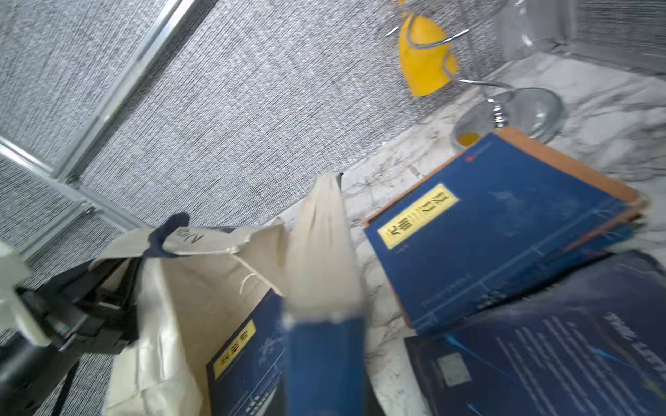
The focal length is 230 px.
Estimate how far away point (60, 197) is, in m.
0.646
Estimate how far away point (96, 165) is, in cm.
65.8
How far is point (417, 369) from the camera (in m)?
0.238
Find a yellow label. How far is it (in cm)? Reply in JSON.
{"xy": [440, 198], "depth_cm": 27.8}
